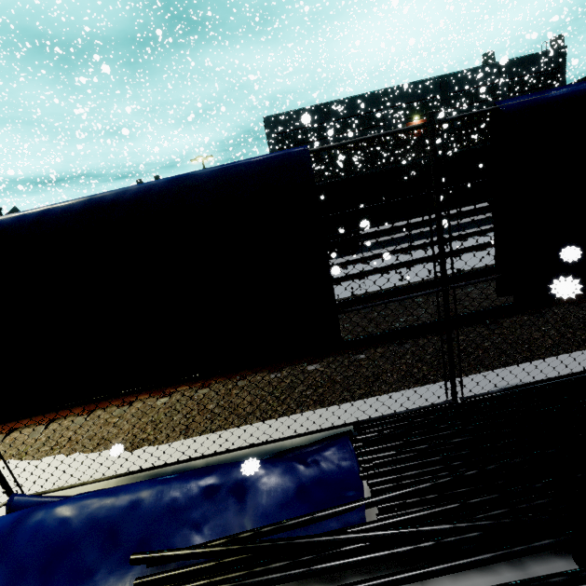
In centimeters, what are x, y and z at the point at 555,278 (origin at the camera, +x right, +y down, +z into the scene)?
(260, -15, 296)

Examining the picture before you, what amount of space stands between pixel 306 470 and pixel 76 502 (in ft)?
7.38

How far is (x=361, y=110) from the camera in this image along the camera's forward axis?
40.3m

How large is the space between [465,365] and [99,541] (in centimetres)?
462

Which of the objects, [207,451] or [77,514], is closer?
[77,514]

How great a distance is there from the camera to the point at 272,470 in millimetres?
3036

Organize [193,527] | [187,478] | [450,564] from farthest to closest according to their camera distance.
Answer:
[187,478]
[193,527]
[450,564]

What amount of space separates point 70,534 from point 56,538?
12 centimetres

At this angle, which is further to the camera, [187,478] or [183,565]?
[187,478]

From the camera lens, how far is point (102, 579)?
2.50 metres

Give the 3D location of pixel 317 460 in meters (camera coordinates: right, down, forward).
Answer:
(0.25, 1.74, 3.10)

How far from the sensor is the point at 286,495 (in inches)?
112

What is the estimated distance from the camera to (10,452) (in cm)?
470

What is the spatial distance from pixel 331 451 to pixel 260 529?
3.19 feet

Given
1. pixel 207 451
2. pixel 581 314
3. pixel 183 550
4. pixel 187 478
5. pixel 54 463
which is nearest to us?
pixel 183 550

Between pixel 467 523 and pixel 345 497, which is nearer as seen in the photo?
pixel 467 523

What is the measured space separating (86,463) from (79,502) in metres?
1.46

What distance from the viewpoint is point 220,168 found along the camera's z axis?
2.65m

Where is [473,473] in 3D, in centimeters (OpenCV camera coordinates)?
(155, 155, 256)

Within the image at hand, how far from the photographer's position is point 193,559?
237cm

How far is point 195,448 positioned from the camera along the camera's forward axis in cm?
388

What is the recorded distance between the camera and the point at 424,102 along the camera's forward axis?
4054cm

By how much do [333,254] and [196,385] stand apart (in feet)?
20.7
